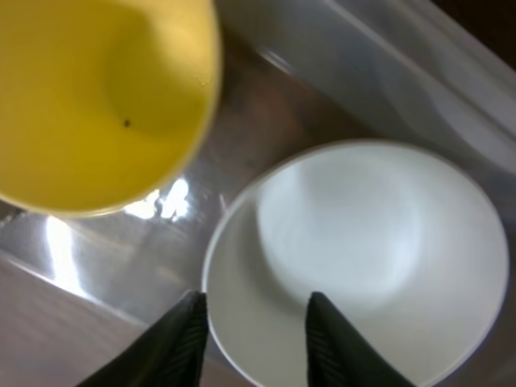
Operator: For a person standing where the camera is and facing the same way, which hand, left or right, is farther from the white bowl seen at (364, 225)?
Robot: Left
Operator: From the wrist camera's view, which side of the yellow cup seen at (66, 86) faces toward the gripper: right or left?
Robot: Right
